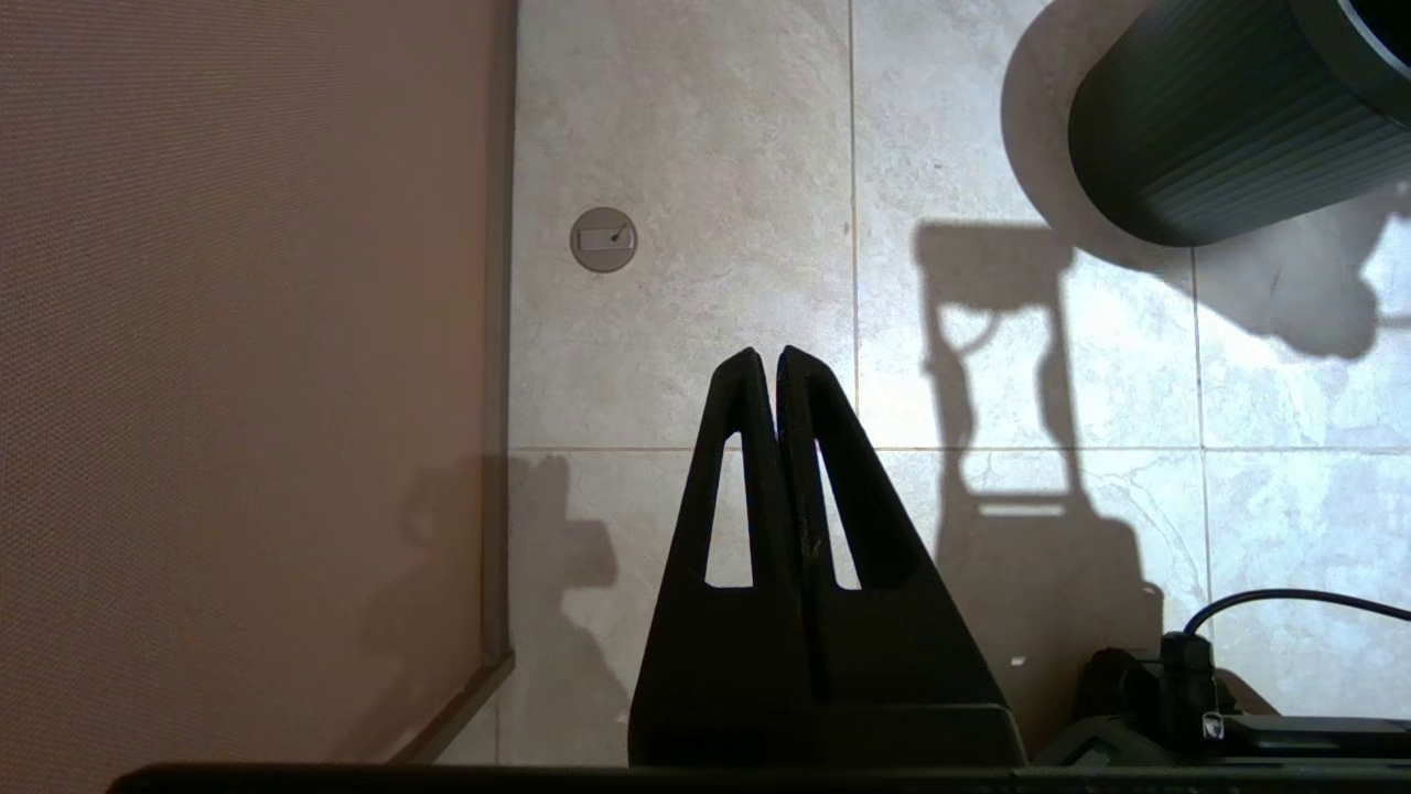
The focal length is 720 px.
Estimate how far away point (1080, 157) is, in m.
0.62
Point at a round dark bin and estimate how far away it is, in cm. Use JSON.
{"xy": [1241, 117], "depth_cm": 43.6}
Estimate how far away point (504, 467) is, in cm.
61.1
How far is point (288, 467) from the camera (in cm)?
33.3
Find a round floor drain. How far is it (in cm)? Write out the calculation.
Pixel: (604, 233)
Edges: (570, 240), (636, 240)
Size in the image = 636 - 570 = 66 px
Physical size ~ 5.8 cm
Depth = focal length * physical size / size in the image = 720 * 5.8 / 66 = 63.3 cm
